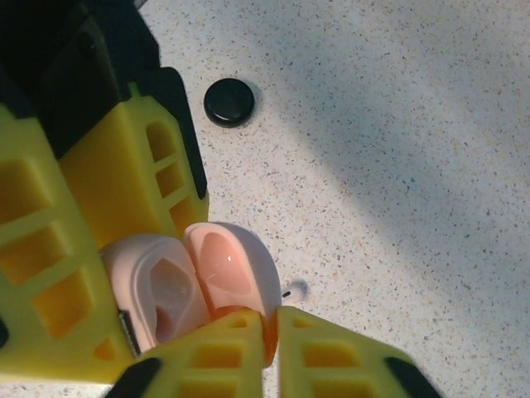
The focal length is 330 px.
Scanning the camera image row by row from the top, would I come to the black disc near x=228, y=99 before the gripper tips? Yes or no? Yes.
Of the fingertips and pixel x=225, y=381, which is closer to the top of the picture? The fingertips.
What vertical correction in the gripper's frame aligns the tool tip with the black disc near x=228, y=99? Up: 2.4 centimetres.
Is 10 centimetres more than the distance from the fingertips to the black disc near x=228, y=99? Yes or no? No.
